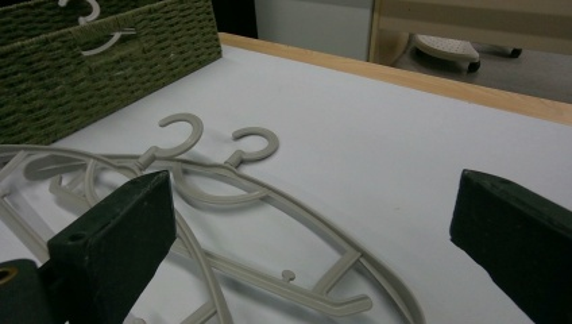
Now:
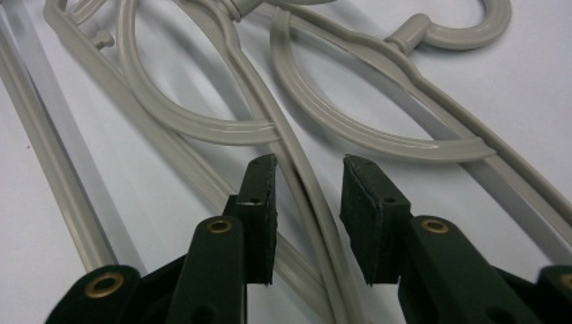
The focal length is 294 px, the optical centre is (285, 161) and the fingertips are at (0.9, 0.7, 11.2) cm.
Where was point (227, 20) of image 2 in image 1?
[138, 171]
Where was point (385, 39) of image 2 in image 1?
[224, 162]
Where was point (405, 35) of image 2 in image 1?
[232, 159]
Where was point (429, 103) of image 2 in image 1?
[246, 181]
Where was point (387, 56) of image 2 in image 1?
[226, 168]
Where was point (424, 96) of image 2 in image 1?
[243, 179]
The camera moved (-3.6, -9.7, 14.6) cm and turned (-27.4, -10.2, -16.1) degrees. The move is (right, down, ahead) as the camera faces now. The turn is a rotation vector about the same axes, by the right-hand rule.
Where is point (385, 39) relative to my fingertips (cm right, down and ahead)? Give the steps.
Same point in image 1: (224, 162)
Lens distortion: small
With the camera's turn undone = (224, 162) rotated by (27.4, 10.2, 16.1) degrees = (297, 1)
Shift in x = 297 - 385 = -88 px
Pixels from centre = 297 - 285 = 12 px
Depth = (focal length * move right - pixels from centre * move ahead) / shift = (294 * (-3.6) - 12 * 14.6) / (-88) = (-1058.4 - 175.2) / (-88) = -1233.6 / (-88) = 14.0 cm
Right of the camera = (x - centre x) * depth / focal length = (385 - 285) * 14.0 / 294 = 4.8 cm
Down from the camera = (y - centre y) * depth / focal length = (39 - 161) * 14.0 / 294 = -5.8 cm
From the fingertips = (right, down, depth) - fingertips = (4.8, -5.8, 14.0) - (0.9, 0.7, 11.2) = (3.9, -6.5, 2.8) cm
Would closing now pinch that exact spot? no
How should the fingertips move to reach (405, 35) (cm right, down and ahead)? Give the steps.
Same point in image 1: (232, 159)
Lens distortion: small
With the camera's turn undone = (232, 159) rotated by (27.4, 10.2, 16.1) degrees = (306, -1)
Shift in x = 306 - 405 = -99 px
Pixels from centre = 306 - 285 = 21 px
Depth = (focal length * move right - pixels from centre * move ahead) / shift = (294 * (-3.6) - 21 * 14.6) / (-99) = (-1058.4 - 306.6) / (-99) = -1365 / (-99) = 13.8 cm
Right of the camera = (x - centre x) * depth / focal length = (405 - 285) * 13.8 / 294 = 5.6 cm
Down from the camera = (y - centre y) * depth / focal length = (35 - 161) * 13.8 / 294 = -5.9 cm
From the fingertips = (right, down, depth) - fingertips = (5.6, -5.9, 13.8) - (0.9, 0.7, 11.2) = (4.7, -6.6, 2.6) cm
Would closing now pinch that exact spot? no
